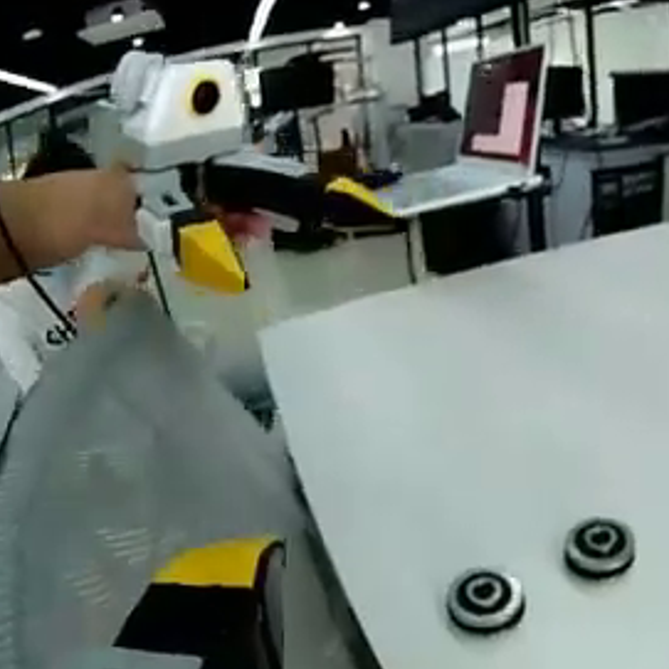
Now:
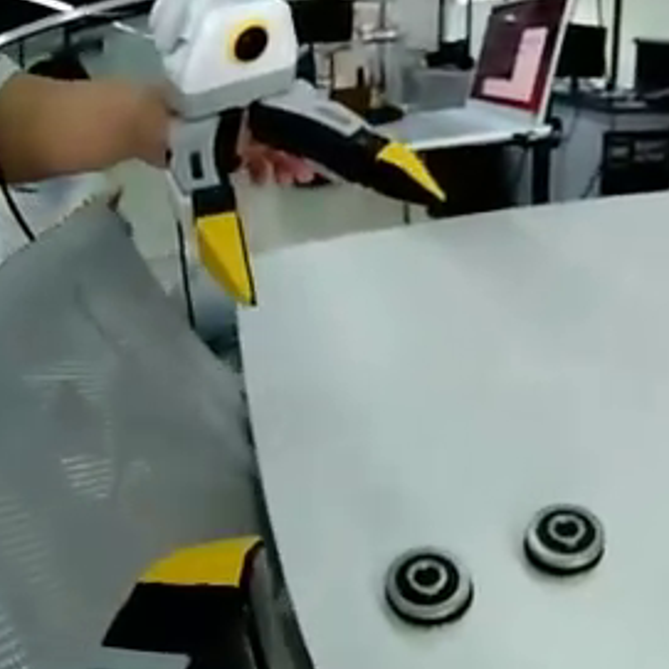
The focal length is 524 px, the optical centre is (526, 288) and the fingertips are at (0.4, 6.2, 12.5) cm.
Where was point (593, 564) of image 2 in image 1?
[627, 565]
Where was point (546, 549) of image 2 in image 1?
[585, 557]
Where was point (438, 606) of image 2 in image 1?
[496, 615]
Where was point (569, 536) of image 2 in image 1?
[603, 544]
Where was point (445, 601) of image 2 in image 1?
[501, 611]
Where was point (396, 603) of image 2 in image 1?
[458, 617]
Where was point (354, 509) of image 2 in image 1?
[406, 535]
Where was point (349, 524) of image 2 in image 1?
[405, 548]
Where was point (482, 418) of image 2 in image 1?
[511, 449]
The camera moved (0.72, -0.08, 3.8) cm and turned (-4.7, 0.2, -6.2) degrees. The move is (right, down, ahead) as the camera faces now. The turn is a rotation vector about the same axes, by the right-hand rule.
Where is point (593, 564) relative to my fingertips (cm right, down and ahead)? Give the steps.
Match in image 1: (627, 565)
Lens distortion: too large to triangulate
Estimated depth: about 24.6 cm
Right of the camera: about 3.5 cm
Down from the camera: about 14.5 cm
Offset = (right, down, depth) - fingertips = (3.5, 14.5, 24.6) - (0.4, 6.2, 12.5) = (3.1, 8.3, 12.1) cm
Between the fingers? no
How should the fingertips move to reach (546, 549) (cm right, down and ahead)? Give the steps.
Match in image 1: (585, 557)
Lens distortion: too large to triangulate
Estimated depth: about 24.7 cm
Right of the camera: about 1.1 cm
Down from the camera: about 13.5 cm
Offset = (right, down, depth) - fingertips = (1.1, 13.5, 24.7) - (0.4, 6.2, 12.5) = (0.7, 7.3, 12.2) cm
Between the fingers? no
